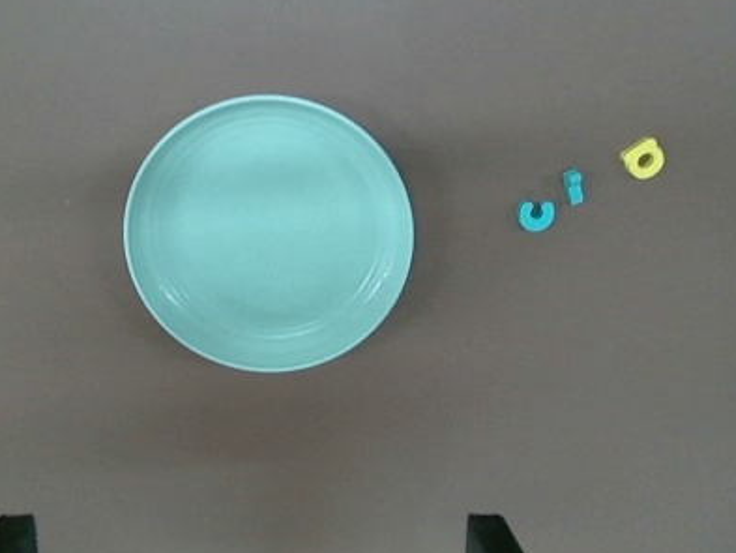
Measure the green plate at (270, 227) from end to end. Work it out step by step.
Actual size ≈ 19.7 cm
Edges: (124, 234), (412, 234)
Apparent size = 412 - 124 = 288 px
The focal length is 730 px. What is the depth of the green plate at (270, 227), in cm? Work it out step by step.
Depth = focal length × actual size / apparent size = 730 × 19.7 / 288 = 49.9 cm
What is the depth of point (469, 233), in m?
0.523
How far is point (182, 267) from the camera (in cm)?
52.1
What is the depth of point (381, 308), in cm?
51.6
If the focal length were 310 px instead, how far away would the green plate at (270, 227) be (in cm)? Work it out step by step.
Depth = focal length × actual size / apparent size = 310 × 19.7 / 288 = 21.2 cm
